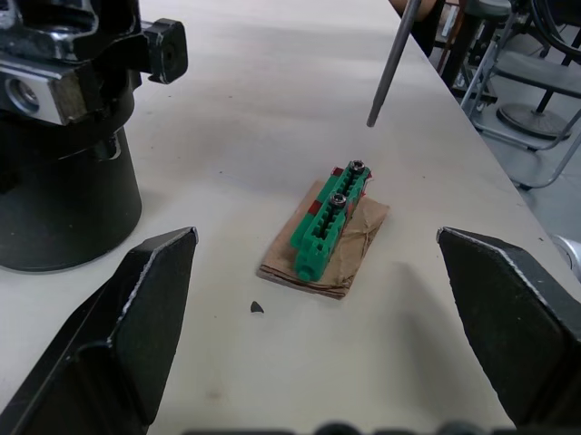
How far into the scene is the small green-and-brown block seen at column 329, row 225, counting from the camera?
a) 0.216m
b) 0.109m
b) 0.109m
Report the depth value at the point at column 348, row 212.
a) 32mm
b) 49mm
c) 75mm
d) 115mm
d) 115mm
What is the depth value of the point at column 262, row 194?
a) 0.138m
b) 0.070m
a) 0.138m
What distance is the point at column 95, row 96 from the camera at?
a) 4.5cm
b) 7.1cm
b) 7.1cm
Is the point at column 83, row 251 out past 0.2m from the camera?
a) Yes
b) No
b) No
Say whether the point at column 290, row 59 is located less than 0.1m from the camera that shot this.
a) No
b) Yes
a) No
